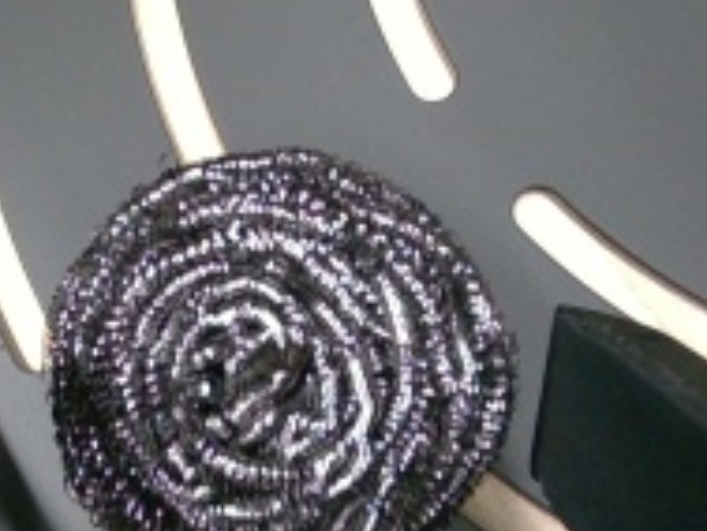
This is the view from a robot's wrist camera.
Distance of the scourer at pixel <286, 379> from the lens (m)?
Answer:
From the viewpoint of this photo, the scourer at pixel <286, 379> is 0.096 meters away.
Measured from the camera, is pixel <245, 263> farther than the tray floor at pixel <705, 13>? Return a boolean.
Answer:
False
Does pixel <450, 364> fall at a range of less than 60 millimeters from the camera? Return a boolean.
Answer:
False
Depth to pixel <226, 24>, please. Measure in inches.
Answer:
In camera coordinates, pixel <226, 24> has a depth of 5.7 inches.
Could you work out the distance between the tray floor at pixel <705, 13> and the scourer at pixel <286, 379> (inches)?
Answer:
In the real scene, the tray floor at pixel <705, 13> and the scourer at pixel <286, 379> are separated by 4.0 inches, point to point.
